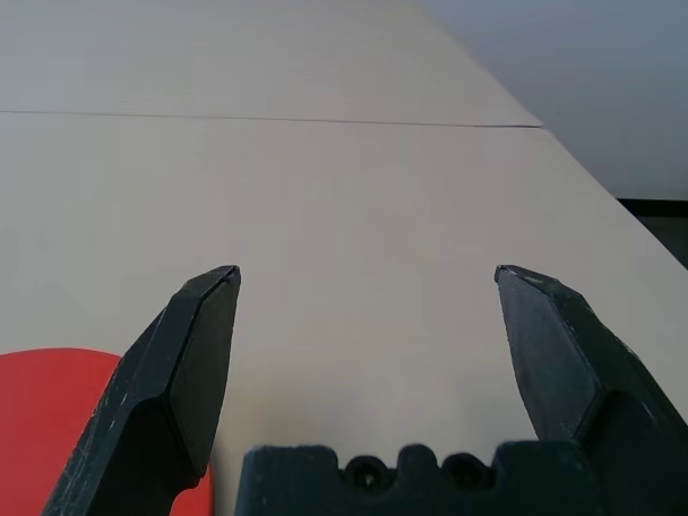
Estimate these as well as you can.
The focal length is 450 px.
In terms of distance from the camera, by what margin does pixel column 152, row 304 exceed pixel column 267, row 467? 0.145 m
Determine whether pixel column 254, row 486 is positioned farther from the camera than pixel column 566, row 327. no
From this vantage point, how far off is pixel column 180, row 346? 0.084 m
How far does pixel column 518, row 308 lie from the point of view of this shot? 0.110 m
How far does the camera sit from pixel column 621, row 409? 0.079 m
